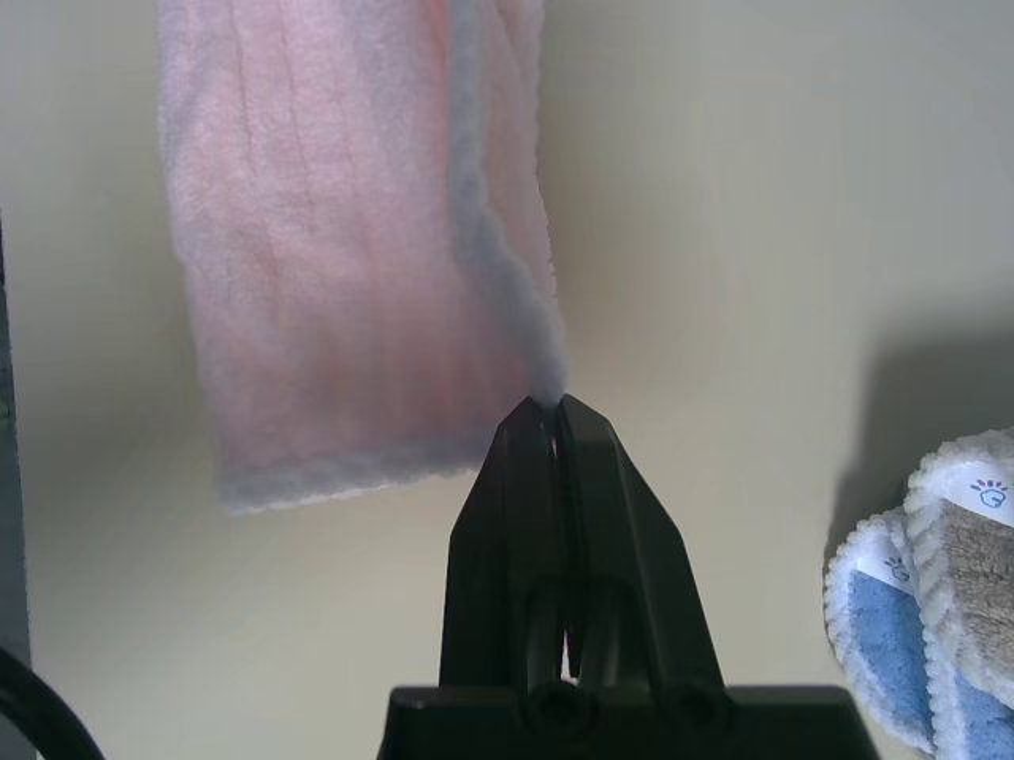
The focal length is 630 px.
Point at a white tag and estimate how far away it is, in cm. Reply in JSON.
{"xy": [976, 486], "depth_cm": 19.1}
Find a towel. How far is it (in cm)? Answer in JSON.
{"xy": [360, 238], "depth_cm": 14.6}
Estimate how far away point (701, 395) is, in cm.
20.7
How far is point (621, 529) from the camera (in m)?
0.09
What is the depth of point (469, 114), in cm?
13.7
